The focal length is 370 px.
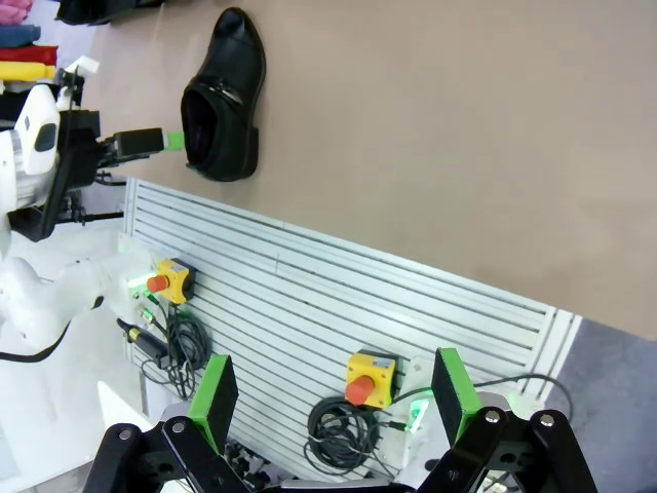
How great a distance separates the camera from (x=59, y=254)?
975 mm

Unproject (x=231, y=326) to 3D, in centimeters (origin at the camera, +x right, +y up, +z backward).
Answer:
(-21.1, -15.5, -79.1)

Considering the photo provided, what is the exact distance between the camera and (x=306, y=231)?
2.171 ft

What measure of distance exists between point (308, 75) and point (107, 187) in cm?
234.2

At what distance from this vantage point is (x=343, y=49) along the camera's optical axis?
0.432 m

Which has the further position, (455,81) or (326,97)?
(326,97)

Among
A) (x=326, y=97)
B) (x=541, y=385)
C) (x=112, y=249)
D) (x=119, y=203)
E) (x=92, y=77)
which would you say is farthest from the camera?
(x=119, y=203)

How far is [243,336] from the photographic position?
77.8 cm

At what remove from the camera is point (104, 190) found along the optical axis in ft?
7.474

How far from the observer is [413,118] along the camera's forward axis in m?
0.409

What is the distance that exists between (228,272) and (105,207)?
2.081m

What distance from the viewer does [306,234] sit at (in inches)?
26.10

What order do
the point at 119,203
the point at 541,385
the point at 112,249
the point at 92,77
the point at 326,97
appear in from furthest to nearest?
the point at 119,203 → the point at 112,249 → the point at 92,77 → the point at 541,385 → the point at 326,97

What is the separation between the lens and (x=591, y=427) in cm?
107.6

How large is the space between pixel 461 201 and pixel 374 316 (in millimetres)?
287

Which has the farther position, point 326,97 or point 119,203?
point 119,203

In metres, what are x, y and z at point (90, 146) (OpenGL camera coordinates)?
(-0.259, 0.119, -0.340)

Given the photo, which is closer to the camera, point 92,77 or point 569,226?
point 569,226

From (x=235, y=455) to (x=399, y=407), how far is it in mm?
464

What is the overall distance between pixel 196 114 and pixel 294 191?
0.172 meters

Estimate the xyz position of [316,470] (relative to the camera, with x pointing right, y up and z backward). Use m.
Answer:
(-0.025, -0.476, -0.731)

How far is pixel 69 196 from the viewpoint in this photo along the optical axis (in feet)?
8.491

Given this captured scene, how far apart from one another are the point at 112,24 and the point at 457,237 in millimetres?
879
